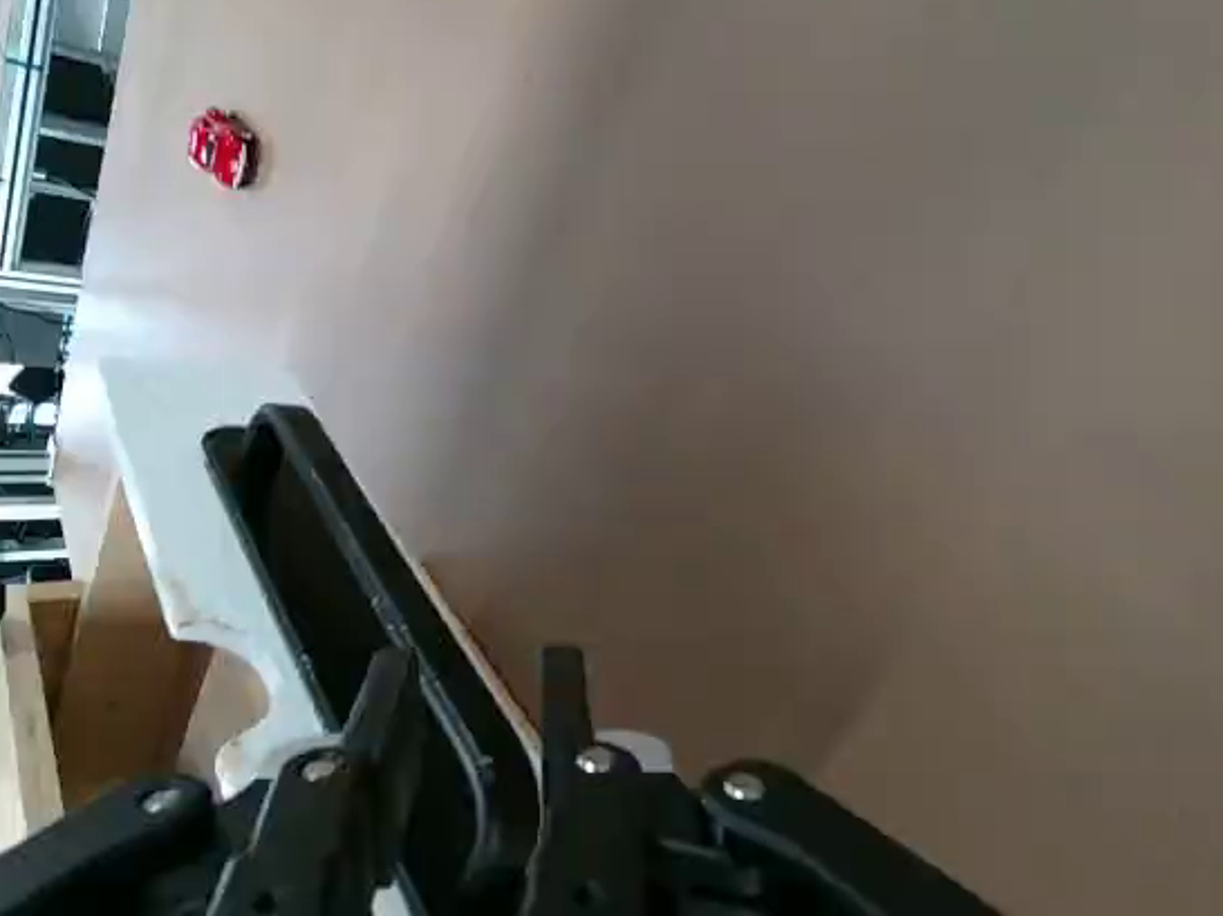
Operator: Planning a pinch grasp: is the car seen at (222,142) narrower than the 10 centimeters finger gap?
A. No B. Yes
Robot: B
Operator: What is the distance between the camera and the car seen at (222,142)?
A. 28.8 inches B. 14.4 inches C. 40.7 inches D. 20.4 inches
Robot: A
